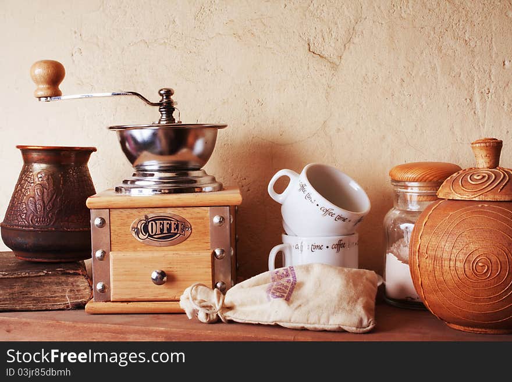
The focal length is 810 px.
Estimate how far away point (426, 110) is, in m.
0.864
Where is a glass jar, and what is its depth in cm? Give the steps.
Pixel: (403, 221)
Edge pixels: (391, 304), (420, 162)
Apparent size = sqrt((420 - 391)^2 + (304 - 162)^2) = 145 px
True size: about 14.0 cm
Distance = focal length * true size / apparent size = 810 * 14.0 / 145 = 78.2 cm
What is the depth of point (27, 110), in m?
0.916
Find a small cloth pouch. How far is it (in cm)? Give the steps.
Pixel: (293, 299)
Edge pixels: (180, 302), (373, 297)
Apparent size = sqrt((373 - 180)^2 + (302 - 297)^2) = 193 px
True size: about 17.3 cm
Distance = focal length * true size / apparent size = 810 * 17.3 / 193 = 72.6 cm
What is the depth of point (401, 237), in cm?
78.5
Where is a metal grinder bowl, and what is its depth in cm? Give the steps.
Pixel: (168, 157)
Edge pixels: (126, 157), (210, 156)
Apparent size = sqrt((210 - 126)^2 + (157 - 156)^2) = 84 px
True size: about 8.1 cm
Distance = focal length * true size / apparent size = 810 * 8.1 / 84 = 78.1 cm
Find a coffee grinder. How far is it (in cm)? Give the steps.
Pixel: (156, 211)
Edge pixels: (125, 91), (181, 311)
Apparent size = sqrt((181 - 125)^2 + (311 - 91)^2) = 227 px
True size: about 21.4 cm
Distance = focal length * true size / apparent size = 810 * 21.4 / 227 = 76.4 cm
